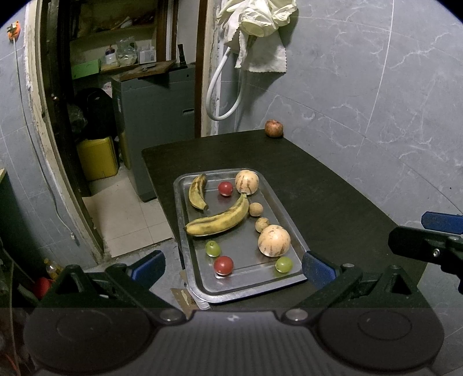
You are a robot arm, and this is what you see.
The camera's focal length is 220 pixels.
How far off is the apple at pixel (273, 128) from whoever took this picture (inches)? 26.8 in.
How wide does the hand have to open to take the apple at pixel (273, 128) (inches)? 2.5 in.
